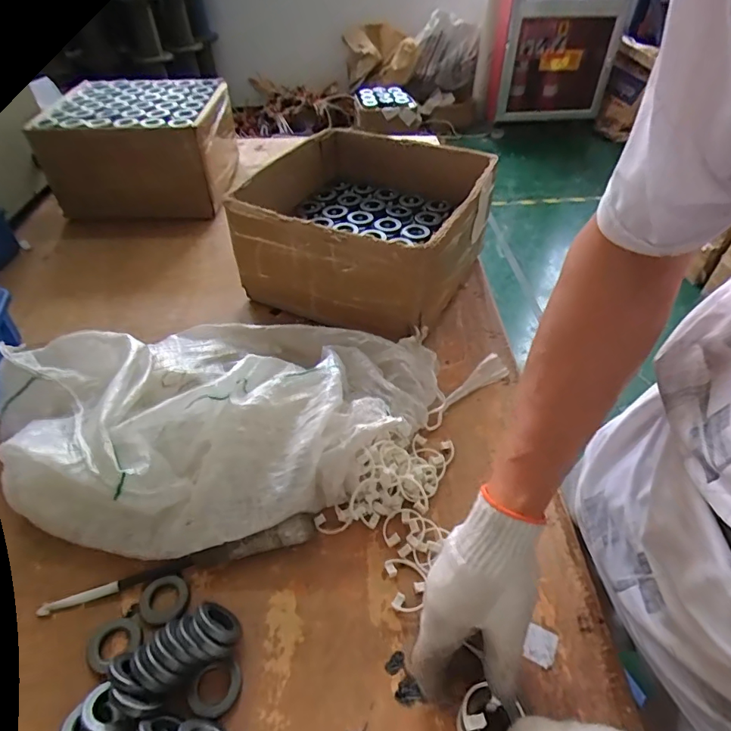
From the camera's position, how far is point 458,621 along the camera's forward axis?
0.343 metres

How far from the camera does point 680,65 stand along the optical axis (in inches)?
9.32

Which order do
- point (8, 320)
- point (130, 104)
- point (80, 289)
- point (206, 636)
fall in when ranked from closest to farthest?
point (206, 636) < point (8, 320) < point (80, 289) < point (130, 104)

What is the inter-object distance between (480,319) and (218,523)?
1.595 ft

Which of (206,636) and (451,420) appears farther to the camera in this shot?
(451,420)

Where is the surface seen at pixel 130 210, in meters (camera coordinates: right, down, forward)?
(-0.487, -0.321, 0.978)

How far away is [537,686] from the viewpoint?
395mm

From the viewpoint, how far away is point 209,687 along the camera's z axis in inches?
15.52

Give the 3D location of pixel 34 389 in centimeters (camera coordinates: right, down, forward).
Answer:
(-40.8, 2.9, 58.1)

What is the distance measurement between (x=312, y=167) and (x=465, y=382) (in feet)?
1.543

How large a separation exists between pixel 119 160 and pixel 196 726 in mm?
908

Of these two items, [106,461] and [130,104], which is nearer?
[106,461]

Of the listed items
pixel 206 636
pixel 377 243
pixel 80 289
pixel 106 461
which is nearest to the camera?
pixel 206 636

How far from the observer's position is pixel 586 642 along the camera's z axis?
16.40 inches

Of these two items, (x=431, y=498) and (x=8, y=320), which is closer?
(x=431, y=498)

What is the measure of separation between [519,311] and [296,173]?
56.79 inches

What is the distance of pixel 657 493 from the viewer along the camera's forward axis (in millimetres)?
363

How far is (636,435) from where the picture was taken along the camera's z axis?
42.4 centimetres

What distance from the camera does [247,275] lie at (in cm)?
73.5

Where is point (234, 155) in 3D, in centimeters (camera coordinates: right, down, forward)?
(-35.7, -57.4, 129.0)

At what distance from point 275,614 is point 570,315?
1.204 feet

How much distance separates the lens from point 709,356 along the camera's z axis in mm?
330

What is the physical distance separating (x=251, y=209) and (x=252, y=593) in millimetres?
476
